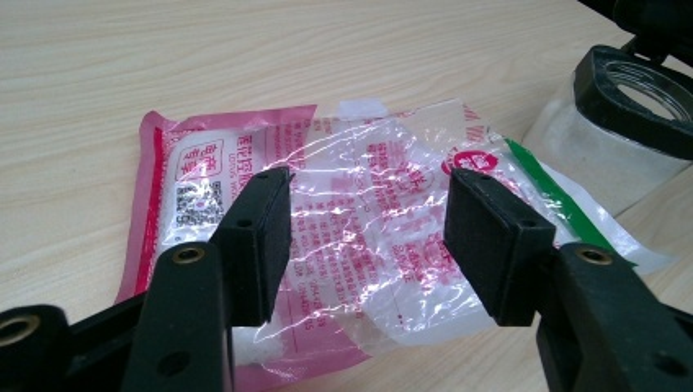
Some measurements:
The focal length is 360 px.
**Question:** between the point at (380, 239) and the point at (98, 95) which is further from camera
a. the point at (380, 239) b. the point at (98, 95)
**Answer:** b.

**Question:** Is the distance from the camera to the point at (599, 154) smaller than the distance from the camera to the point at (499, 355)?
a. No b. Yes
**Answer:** a.

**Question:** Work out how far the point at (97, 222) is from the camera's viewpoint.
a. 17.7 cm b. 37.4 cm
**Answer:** a.

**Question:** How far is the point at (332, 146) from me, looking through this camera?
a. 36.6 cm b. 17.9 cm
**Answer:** b.

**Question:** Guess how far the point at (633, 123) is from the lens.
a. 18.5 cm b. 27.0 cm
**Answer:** a.

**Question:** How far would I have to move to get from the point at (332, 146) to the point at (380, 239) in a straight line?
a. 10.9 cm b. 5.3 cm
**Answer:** b.

